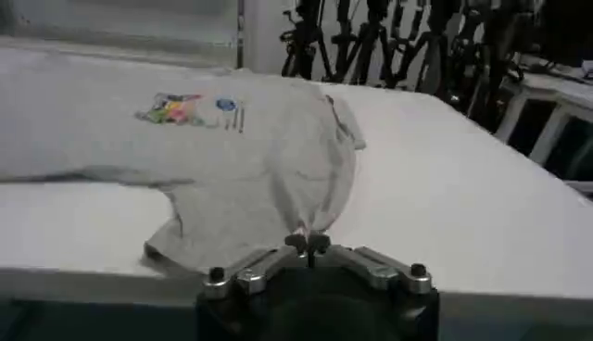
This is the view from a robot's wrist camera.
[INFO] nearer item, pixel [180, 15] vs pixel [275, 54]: pixel [180, 15]
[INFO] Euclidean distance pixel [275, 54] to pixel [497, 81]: 1.0 m
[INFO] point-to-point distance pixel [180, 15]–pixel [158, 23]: 0.1 m
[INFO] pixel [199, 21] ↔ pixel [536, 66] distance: 1.5 m
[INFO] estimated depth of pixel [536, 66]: 1.4 m
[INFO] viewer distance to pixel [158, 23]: 1.3 m
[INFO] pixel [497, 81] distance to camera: 1.2 m
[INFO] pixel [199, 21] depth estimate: 1.3 m
